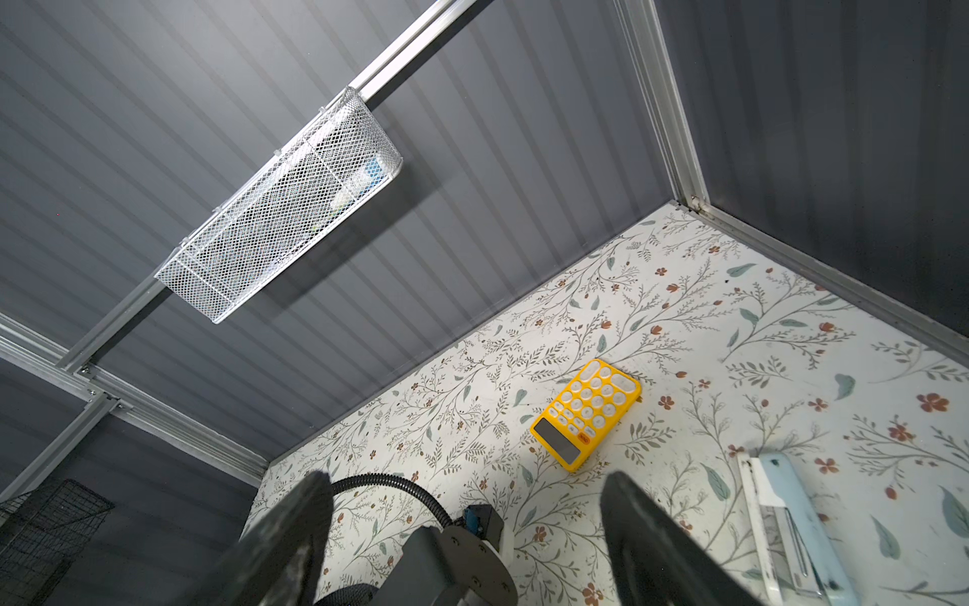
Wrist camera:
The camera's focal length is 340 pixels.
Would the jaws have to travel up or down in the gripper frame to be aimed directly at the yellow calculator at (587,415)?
down
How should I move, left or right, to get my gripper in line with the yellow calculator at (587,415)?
right
